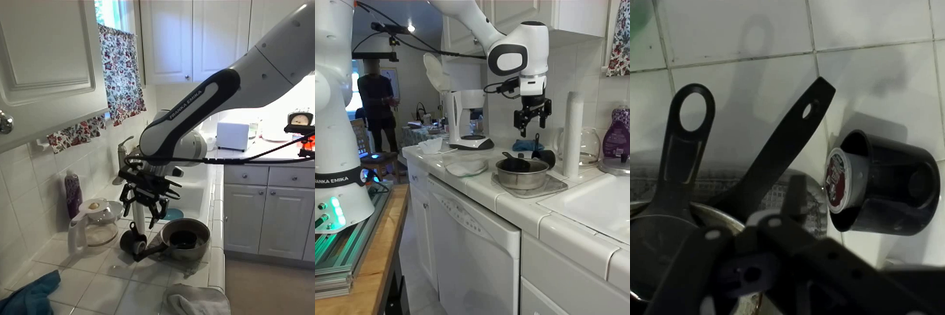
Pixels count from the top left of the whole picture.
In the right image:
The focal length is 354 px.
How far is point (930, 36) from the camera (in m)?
0.315
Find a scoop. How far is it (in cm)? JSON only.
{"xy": [682, 164], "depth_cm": 20.0}
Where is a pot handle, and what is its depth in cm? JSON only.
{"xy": [779, 146], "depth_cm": 23.0}
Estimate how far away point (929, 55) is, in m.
0.317
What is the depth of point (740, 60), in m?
0.273
